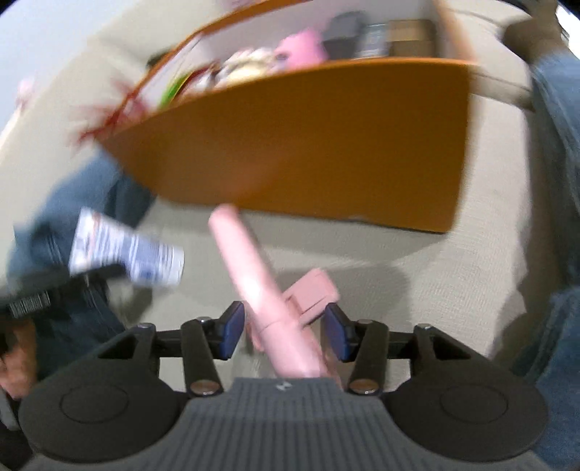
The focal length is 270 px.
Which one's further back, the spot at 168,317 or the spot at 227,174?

the spot at 168,317

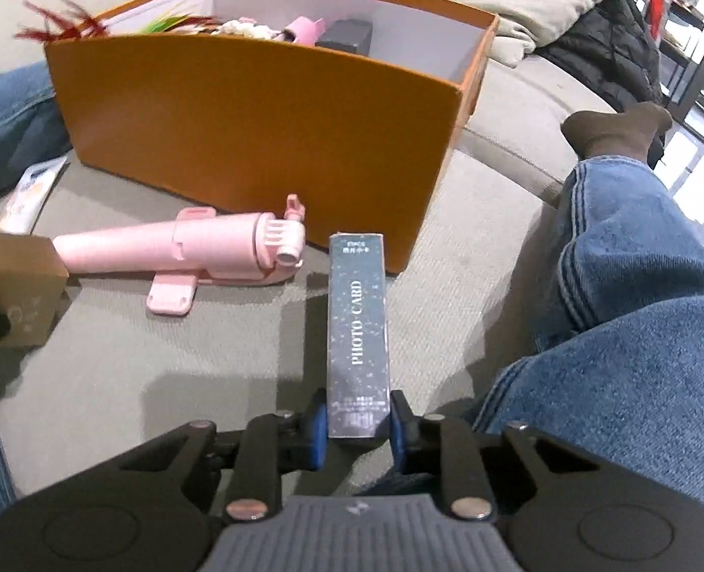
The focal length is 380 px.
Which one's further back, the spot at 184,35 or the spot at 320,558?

the spot at 184,35

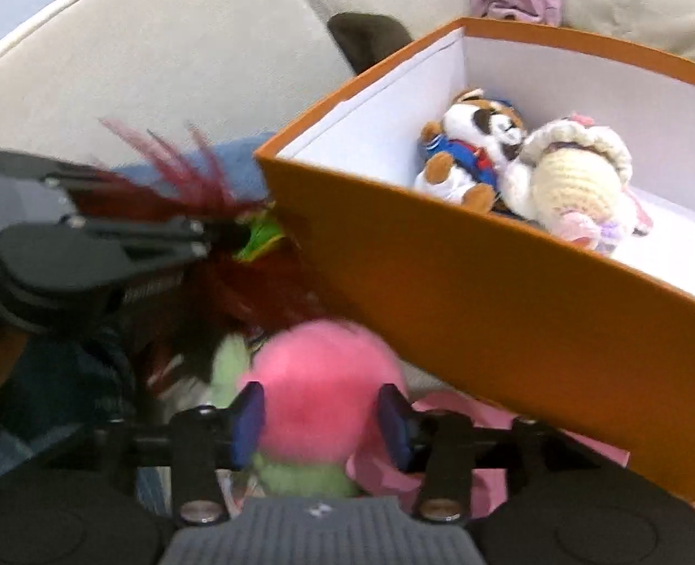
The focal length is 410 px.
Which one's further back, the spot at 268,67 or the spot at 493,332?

the spot at 268,67

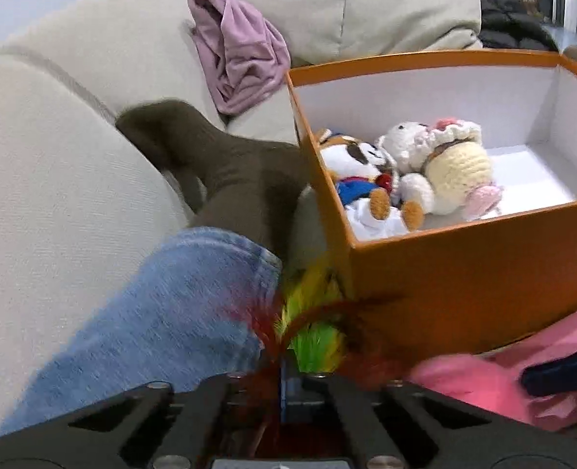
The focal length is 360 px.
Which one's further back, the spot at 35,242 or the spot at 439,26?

the spot at 439,26

